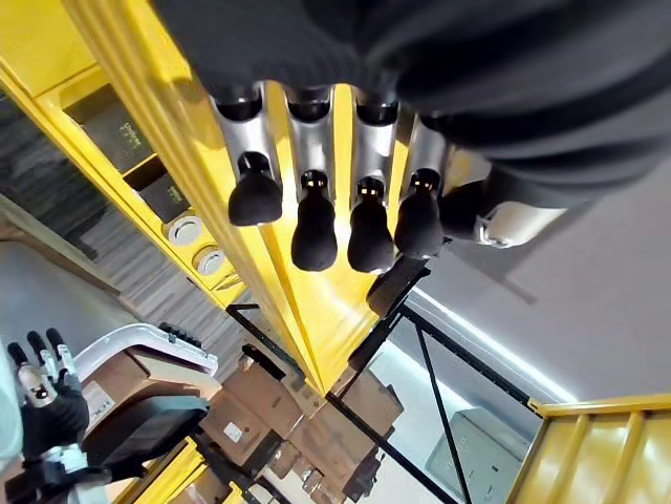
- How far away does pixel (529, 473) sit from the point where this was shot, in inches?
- About 42.3 inches
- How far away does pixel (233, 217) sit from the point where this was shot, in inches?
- About 4.1 inches
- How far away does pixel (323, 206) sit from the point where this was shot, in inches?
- About 4.4 inches
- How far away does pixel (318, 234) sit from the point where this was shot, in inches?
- About 4.2 inches
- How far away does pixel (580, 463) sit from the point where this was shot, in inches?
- About 36.3 inches
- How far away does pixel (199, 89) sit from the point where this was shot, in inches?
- About 4.2 inches
